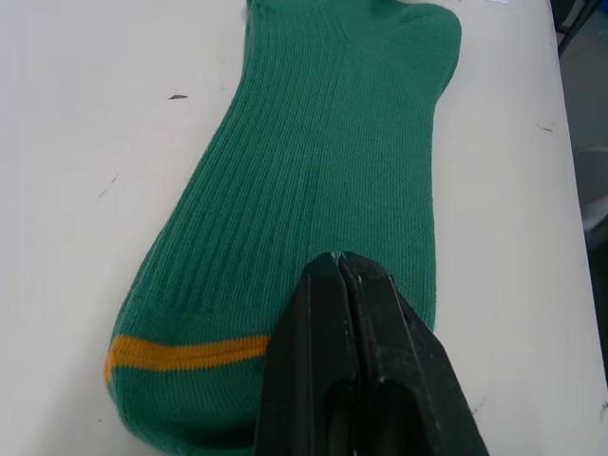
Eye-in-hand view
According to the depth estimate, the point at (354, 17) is sixteen centimetres from the camera.
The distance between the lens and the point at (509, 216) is thirteen centimetres.
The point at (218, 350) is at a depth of eight centimetres.
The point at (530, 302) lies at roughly eleven centimetres from the camera.
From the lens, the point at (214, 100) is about fifteen centimetres away.
